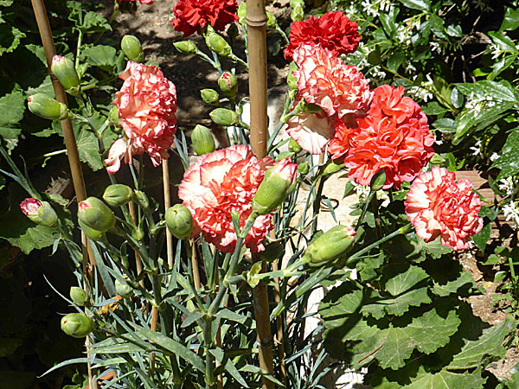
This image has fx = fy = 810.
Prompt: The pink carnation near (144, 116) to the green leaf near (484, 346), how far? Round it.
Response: roughly 15 in

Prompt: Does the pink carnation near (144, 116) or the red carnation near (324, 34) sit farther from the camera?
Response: The red carnation is more distant.

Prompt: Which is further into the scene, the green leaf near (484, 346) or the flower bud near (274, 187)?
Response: The green leaf is more distant.

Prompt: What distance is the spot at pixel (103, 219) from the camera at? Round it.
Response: 20 in from the camera.

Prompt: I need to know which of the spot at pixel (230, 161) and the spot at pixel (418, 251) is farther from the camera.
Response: The spot at pixel (418, 251) is further away.

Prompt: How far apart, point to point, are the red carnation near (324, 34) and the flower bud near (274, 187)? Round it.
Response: It's about 8 in.

